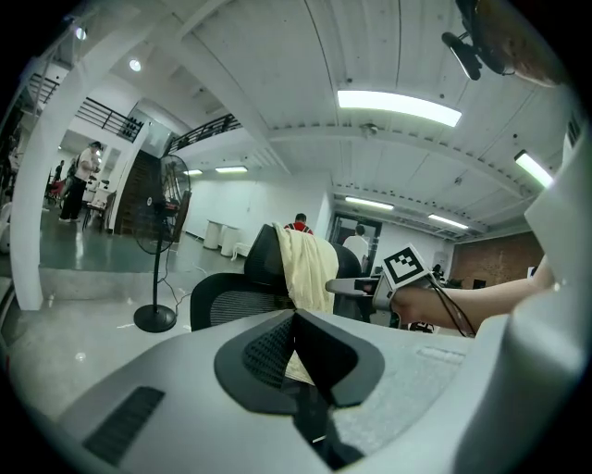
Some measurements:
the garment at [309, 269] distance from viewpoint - 0.3 metres
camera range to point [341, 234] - 5.1 metres
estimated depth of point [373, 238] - 4.7 metres
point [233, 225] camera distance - 3.7 metres
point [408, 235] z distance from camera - 4.2 metres
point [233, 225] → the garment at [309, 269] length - 3.8 metres
